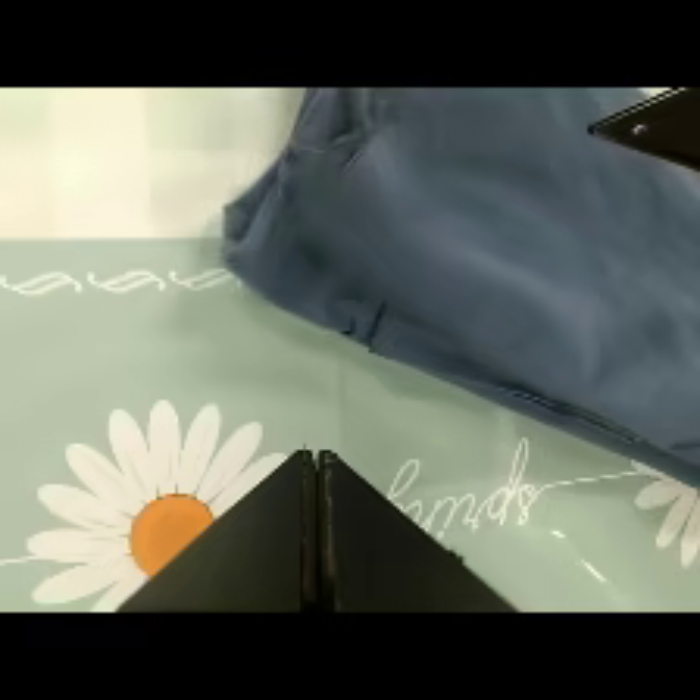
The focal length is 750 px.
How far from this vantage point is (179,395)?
33.4 cm

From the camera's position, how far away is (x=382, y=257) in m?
0.346

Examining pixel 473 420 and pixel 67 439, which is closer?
pixel 67 439

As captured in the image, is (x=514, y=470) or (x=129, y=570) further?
(x=514, y=470)

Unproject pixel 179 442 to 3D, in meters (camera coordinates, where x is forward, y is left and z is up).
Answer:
(0.333, 0.065, -0.036)

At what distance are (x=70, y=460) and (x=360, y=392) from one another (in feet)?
0.448

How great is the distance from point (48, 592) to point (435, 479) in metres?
0.186

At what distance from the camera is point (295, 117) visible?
14.16 inches

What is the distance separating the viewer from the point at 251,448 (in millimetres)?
344

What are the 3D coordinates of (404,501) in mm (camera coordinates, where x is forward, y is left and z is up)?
(370, -39, -69)

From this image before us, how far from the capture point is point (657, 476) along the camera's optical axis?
0.428 m

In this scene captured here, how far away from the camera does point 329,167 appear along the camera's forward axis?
1.113 ft

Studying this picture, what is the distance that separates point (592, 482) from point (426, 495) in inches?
4.04

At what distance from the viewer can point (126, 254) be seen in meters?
0.330

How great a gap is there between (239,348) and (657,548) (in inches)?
10.55

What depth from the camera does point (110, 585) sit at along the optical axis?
0.319 meters

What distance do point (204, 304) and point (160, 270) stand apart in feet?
0.081

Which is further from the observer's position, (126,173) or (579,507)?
(579,507)

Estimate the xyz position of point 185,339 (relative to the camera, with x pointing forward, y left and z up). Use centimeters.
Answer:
(33.7, 6.3, 1.0)

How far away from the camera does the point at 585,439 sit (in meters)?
0.409

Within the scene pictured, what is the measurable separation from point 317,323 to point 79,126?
0.136 m
